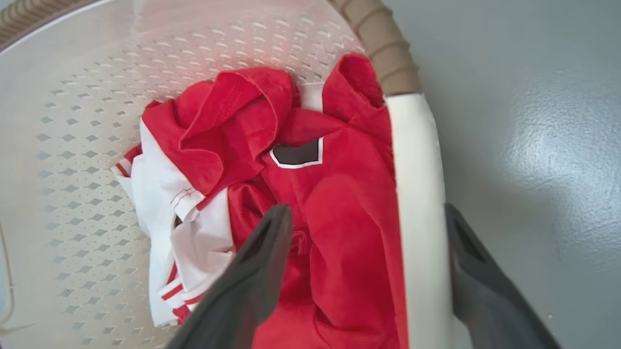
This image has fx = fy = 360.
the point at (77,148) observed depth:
0.249m.
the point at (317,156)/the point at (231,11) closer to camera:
The point at (231,11).
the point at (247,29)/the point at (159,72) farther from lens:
The point at (159,72).
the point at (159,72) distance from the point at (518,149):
0.211m.
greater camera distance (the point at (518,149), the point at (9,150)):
The point at (9,150).
